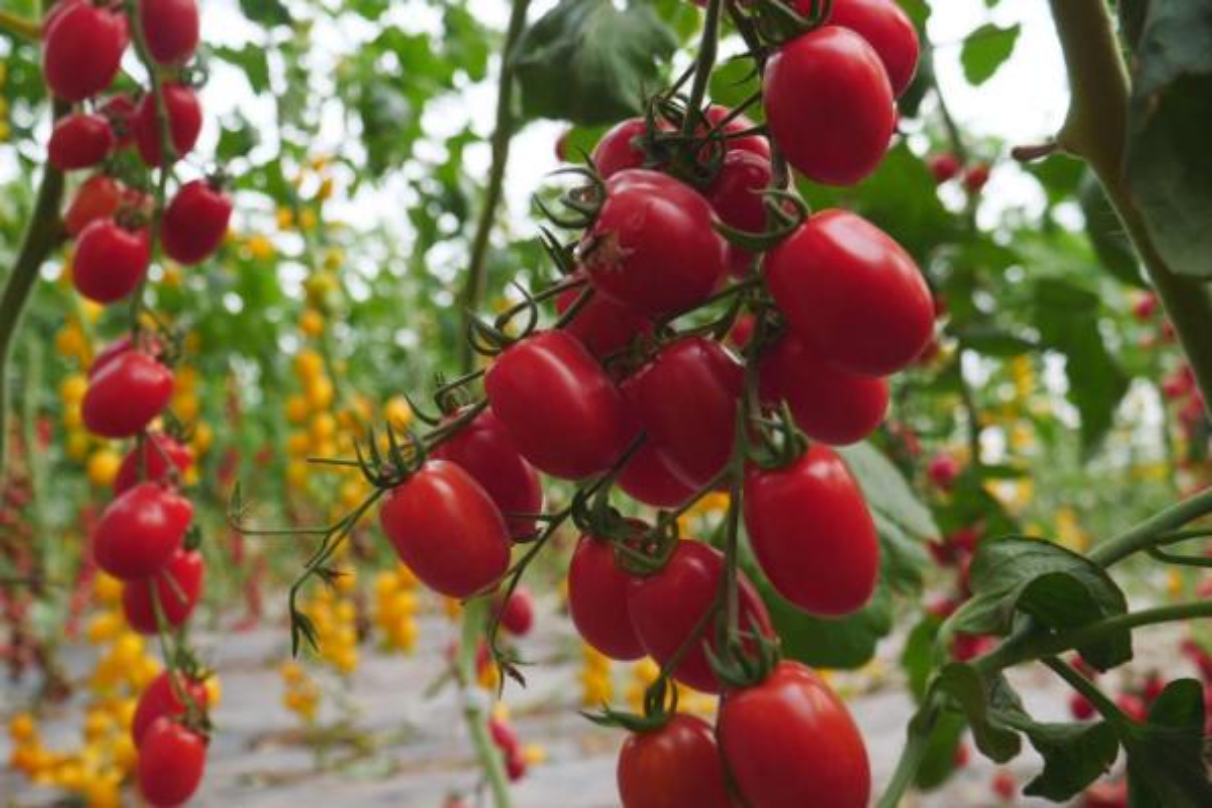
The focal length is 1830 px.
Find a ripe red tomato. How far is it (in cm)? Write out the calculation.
Location: (851, 293)
Edge pixels: (790, 237), (918, 354)
Span in the image = √((918 - 790)² + (354 - 237)²) = 173 px
Actual span ≈ 3.6 cm
Distance from the camera = focal length · actual span / span in the image = 1830 · 3.6 / 173 = 38.1 cm
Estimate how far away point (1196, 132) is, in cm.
35.9
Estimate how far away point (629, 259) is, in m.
0.384
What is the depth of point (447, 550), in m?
0.409
